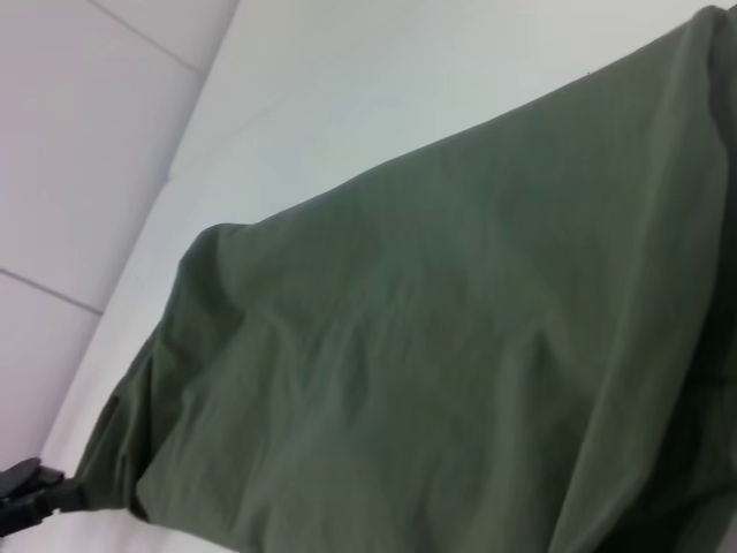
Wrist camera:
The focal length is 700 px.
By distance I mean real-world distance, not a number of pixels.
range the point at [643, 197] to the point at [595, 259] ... 0.03 m
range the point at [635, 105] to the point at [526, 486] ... 0.16 m
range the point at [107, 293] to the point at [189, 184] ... 0.20 m
